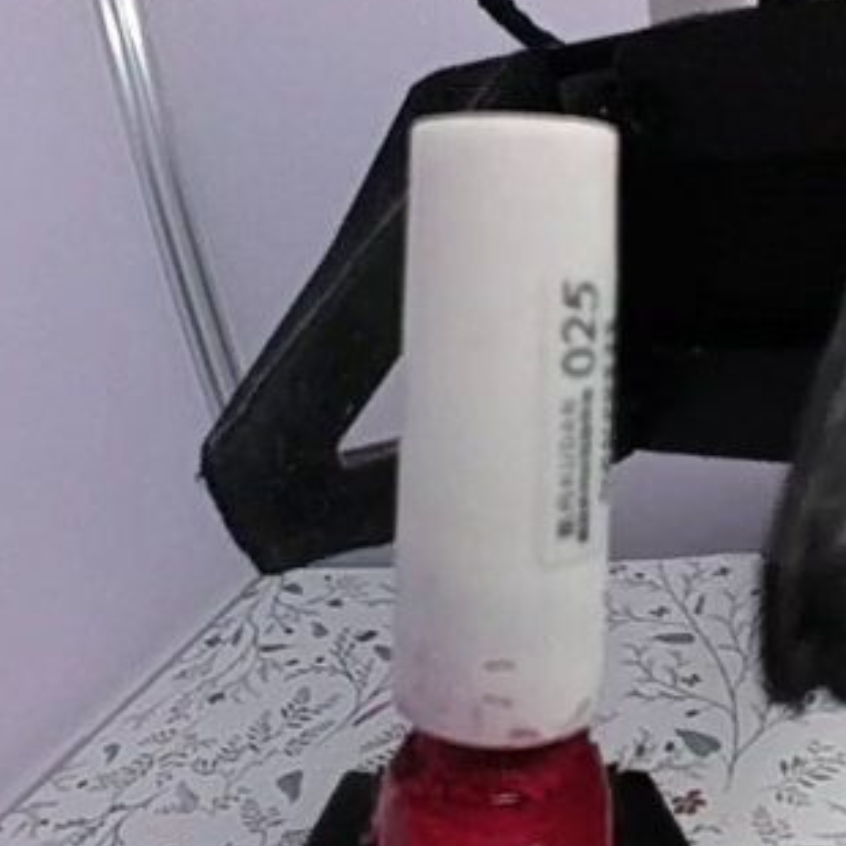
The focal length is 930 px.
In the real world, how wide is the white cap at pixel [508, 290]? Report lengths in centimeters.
1.4 centimeters
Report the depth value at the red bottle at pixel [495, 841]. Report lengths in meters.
0.060 meters
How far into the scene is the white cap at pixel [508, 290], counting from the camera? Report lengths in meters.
0.059 meters
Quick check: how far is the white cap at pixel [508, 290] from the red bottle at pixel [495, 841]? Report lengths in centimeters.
3.9 centimeters
